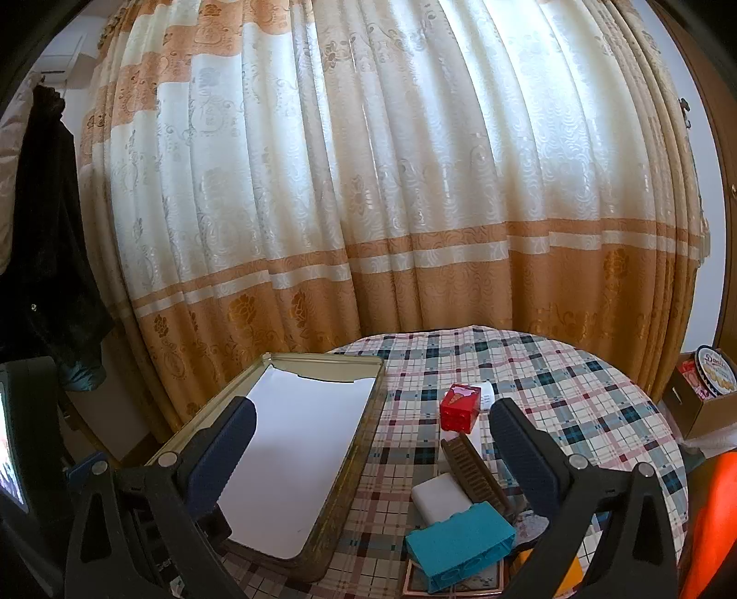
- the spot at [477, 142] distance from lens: 40.1 cm.
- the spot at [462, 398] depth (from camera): 25.7 cm.
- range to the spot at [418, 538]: 14.0 cm.
